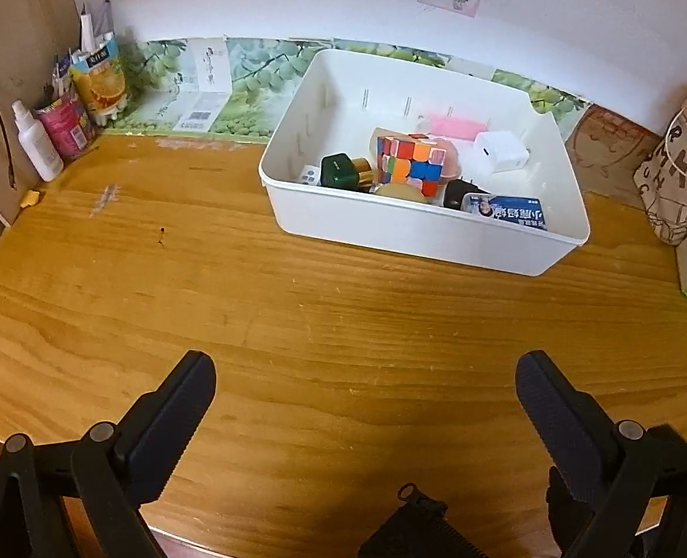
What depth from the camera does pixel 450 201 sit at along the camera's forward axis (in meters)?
0.372

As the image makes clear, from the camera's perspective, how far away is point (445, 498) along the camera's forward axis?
0.251 metres

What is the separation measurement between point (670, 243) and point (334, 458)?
0.565m

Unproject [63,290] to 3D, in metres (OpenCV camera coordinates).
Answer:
(-0.312, 0.019, 0.312)

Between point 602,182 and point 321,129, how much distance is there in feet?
1.417

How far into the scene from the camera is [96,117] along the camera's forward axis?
0.408 m

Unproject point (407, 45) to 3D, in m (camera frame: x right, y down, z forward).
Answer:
(0.077, -0.288, 0.374)

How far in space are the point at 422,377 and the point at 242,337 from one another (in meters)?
0.161

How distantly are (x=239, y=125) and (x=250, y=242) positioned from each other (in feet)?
0.623

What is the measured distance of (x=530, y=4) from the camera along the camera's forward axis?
11.23 inches

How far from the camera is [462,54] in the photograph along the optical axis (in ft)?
1.211

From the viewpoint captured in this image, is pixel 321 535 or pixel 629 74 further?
pixel 629 74

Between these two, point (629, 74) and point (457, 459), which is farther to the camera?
point (629, 74)

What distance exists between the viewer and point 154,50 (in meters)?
0.401

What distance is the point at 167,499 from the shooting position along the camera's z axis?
0.235 metres

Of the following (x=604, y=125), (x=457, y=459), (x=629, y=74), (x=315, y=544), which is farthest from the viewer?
(x=604, y=125)

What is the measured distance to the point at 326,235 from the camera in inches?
13.56

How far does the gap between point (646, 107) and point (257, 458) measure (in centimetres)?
65.7

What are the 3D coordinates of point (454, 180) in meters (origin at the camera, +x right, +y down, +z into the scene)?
(0.129, -0.114, 0.394)

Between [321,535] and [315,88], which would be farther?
[315,88]

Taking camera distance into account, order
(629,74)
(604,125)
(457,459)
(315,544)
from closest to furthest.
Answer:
(315,544) < (457,459) < (629,74) < (604,125)

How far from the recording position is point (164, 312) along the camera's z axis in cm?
31.3

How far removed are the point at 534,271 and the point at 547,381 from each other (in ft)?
0.963
